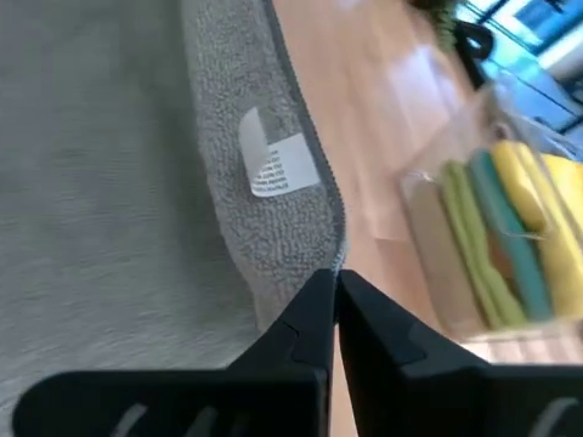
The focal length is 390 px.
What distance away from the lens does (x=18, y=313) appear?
0.142m

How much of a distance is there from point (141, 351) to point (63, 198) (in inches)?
2.91

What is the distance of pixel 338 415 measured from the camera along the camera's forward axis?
7.65 inches

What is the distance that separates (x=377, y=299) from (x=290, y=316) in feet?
0.067

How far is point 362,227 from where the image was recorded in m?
0.274

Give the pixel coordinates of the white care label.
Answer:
(276, 166)

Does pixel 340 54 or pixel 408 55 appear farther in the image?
pixel 408 55

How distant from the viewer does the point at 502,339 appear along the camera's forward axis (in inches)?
11.90

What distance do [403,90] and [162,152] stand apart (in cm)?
29.7

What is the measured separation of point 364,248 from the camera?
10.42 inches

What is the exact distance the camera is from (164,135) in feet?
0.708

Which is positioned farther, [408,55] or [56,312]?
[408,55]

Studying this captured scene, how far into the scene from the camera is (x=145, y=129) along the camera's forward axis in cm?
21.1

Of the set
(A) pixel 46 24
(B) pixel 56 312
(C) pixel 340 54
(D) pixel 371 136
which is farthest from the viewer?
(C) pixel 340 54

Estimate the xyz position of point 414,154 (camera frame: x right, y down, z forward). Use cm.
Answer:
(11.5, -5.9, 36.5)

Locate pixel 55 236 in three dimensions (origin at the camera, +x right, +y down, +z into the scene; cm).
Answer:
(-9.7, 0.7, 16.1)

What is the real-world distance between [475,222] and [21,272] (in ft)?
1.002

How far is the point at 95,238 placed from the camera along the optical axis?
0.170 metres
